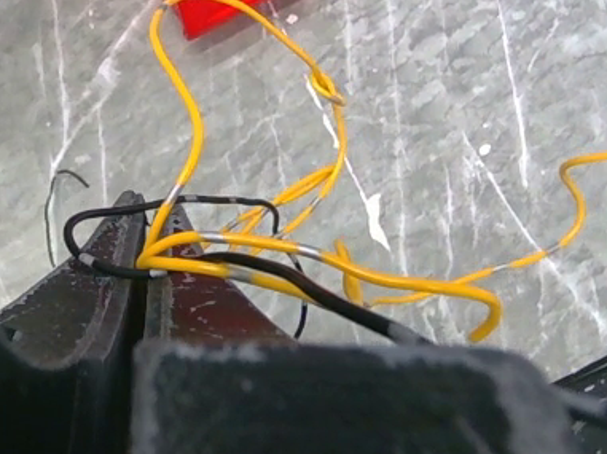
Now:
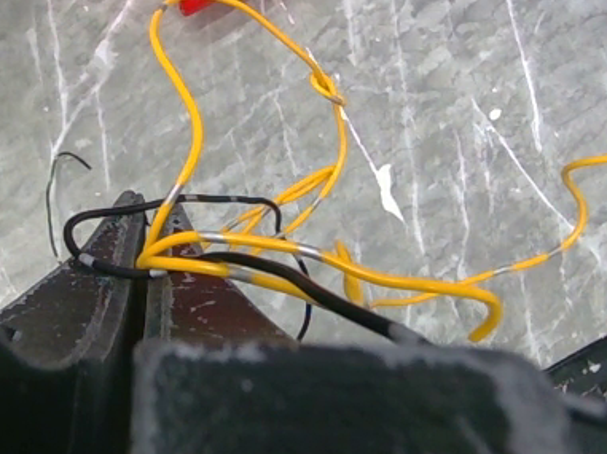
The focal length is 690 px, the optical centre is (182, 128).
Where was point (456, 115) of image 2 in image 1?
[447, 148]
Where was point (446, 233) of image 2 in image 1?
[430, 264]
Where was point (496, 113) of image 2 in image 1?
[485, 149]
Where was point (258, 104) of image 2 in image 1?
[255, 129]
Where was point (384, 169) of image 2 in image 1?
[374, 198]
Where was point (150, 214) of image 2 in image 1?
on the gripper
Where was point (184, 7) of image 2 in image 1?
[187, 31]
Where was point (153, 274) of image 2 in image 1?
on the gripper
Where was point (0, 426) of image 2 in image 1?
on the gripper
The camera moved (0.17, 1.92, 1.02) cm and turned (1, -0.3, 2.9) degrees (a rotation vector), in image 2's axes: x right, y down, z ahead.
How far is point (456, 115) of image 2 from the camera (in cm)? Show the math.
Match in image 1: (447, 148)
Lens distortion: small
Without the rotation = (447, 148) rotated by (-1, 0.3, -2.9) degrees = (452, 147)
Shift in y = 147 - 115 = 32 px
Pixels from centre = 147 - 128 = 19 px
Depth = (focal length * move down - pixels from centre * move ahead) / shift = (690 * 1.92 - 19 * 1.02) / 32 = (1324.8 - 19.38) / 32 = 1305.42 / 32 = 40.8 cm
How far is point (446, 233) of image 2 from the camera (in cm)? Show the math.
Match in image 1: (430, 264)
Lens distortion: small
Without the rotation = (430, 264) rotated by (-1, 0.3, -2.9) degrees = (442, 264)
Shift in y = 264 - 233 = 31 px
Pixels from centre = 264 - 128 = 136 px
Depth = (focal length * move down - pixels from centre * move ahead) / shift = (690 * 1.92 - 136 * 1.02) / 31 = (1324.8 - 138.72) / 31 = 1186.08 / 31 = 38.3 cm
